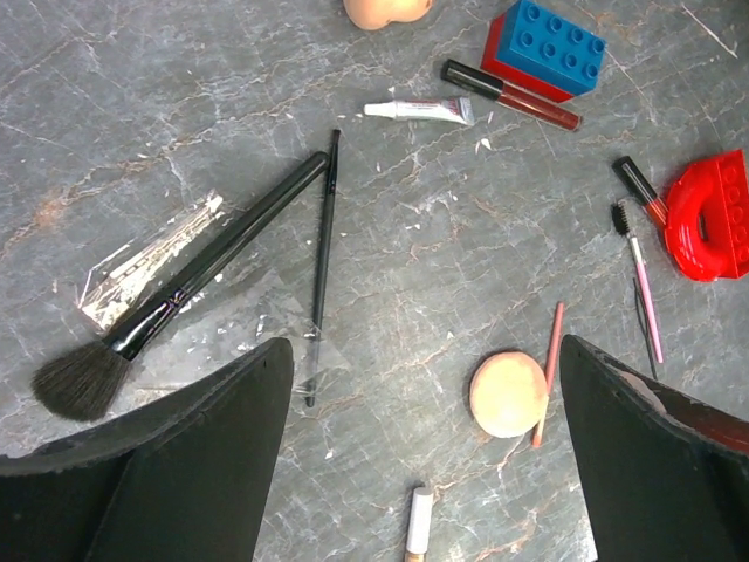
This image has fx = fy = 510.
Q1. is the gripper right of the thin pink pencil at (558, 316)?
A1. No

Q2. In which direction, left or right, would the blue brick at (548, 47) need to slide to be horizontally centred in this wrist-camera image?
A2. Left

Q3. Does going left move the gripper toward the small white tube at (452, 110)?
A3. No

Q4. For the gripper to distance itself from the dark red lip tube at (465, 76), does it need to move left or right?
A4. Left

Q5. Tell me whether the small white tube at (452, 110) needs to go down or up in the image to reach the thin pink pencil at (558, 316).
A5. Down

